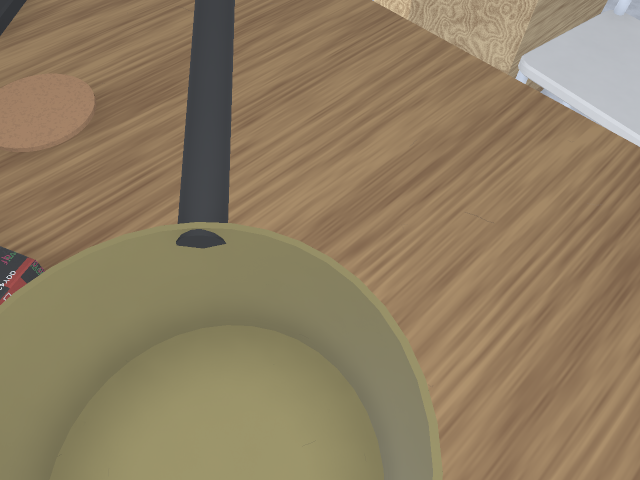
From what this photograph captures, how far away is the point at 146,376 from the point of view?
252mm

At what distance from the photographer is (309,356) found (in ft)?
0.854

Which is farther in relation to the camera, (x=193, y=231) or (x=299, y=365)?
(x=299, y=365)

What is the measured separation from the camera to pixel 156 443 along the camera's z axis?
0.766ft

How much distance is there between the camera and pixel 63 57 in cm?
41.3

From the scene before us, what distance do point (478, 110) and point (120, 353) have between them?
31.7 centimetres

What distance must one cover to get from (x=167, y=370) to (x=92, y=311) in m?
0.061

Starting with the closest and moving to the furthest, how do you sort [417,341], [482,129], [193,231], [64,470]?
[193,231]
[64,470]
[417,341]
[482,129]

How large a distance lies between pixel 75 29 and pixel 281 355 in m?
0.374

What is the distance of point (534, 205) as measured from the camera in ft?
1.083

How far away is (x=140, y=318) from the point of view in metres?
0.237

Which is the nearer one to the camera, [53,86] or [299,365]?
[299,365]

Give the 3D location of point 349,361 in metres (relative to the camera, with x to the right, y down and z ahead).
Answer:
(0.015, 0.060, 0.234)

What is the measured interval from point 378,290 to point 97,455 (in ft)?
0.565

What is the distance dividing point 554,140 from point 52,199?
1.217 feet

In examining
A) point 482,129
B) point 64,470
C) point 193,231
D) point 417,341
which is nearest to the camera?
point 193,231

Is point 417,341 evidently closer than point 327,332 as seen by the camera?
No

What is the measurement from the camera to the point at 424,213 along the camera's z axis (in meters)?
0.324

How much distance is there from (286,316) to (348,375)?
4.5 centimetres

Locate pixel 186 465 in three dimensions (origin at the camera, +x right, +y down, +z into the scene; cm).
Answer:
(-6.4, 10.9, 22.8)

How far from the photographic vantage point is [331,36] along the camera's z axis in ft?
1.443

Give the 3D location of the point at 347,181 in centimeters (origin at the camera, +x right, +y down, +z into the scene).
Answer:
(2.0, -4.2, 33.9)

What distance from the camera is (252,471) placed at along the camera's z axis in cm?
22.7
